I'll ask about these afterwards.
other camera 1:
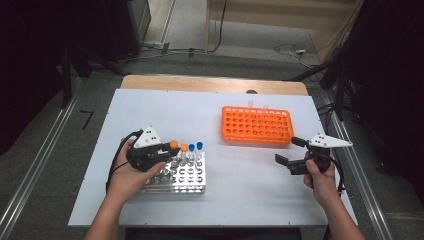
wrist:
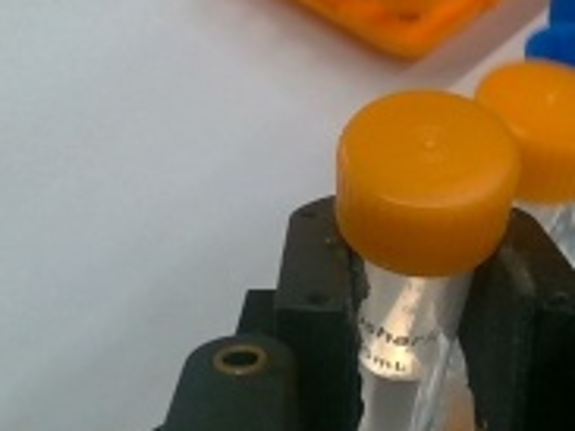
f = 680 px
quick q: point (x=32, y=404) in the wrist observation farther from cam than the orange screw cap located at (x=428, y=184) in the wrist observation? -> Yes
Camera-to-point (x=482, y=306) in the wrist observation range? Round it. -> 3 in
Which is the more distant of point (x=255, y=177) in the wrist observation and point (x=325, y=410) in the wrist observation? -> Point (x=255, y=177) in the wrist observation
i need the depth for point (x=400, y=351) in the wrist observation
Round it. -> 4 in
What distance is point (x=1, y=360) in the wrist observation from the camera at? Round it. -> 9 in
